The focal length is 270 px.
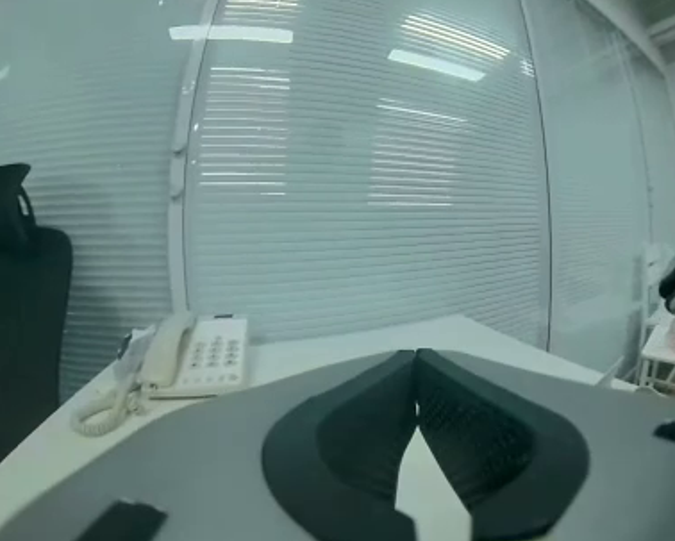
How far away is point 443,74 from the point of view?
2.063 feet

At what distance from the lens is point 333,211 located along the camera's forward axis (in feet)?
2.08

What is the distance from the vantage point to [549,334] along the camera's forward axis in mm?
813

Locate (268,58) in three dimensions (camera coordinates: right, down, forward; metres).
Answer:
(-0.202, -0.508, 0.561)

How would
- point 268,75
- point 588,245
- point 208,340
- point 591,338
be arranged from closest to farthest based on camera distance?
point 208,340
point 268,75
point 588,245
point 591,338

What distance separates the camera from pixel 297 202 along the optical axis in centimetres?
61.9

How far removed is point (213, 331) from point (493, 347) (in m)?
0.55

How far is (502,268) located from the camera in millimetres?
738

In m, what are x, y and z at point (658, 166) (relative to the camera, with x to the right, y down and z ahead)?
(2.232, -0.676, 0.943)

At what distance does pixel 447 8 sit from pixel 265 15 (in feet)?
1.97

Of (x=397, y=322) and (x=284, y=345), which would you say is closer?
(x=284, y=345)

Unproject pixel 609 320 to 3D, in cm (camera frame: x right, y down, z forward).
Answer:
(133.2, 32.2, 92.2)

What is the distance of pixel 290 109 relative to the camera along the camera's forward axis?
58.8 centimetres

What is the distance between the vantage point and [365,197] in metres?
0.64

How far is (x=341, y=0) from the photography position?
556 mm

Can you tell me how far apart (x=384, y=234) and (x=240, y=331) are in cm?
38.8

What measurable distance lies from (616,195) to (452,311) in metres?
1.16

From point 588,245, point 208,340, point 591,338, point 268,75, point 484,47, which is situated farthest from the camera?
point 591,338

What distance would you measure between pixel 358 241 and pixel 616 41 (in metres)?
2.30

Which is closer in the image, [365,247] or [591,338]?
[365,247]

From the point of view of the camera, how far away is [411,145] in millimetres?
644

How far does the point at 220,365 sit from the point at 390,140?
2.012 feet
